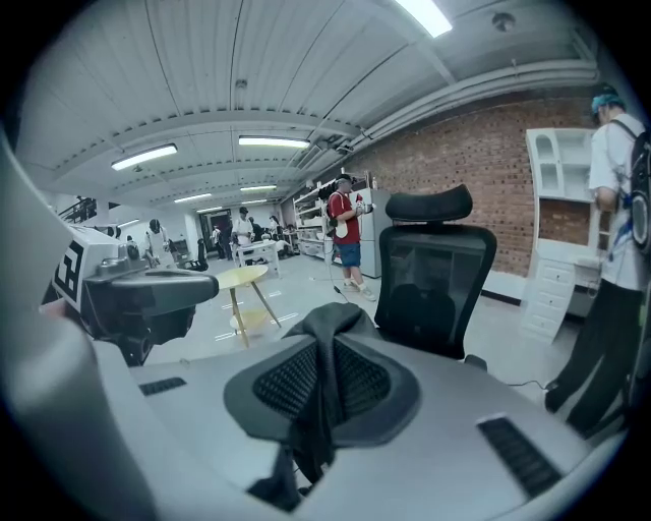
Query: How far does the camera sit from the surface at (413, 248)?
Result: In this image, the depth of the surface at (413, 248) is roughly 0.66 m.
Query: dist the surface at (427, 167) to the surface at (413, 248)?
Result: The Euclidean distance from the surface at (427, 167) to the surface at (413, 248) measures 2.03 m.
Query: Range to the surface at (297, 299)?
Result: The range from the camera to the surface at (297, 299) is 2.19 m.
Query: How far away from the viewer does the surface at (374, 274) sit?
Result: The distance between the lens and the surface at (374, 274) is 2.50 m.
